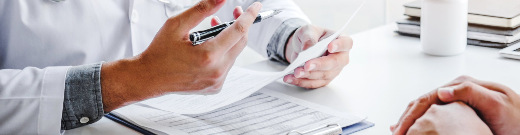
Give me the range from the camera to the black fountain pen at pixel (221,27). Answer in centimetres.
=> The camera is 80.2 cm from the black fountain pen at pixel (221,27).
Okay, and how long is the black fountain pen at pixel (221,27) in centimetres?
=> Looks like 13.0 cm.
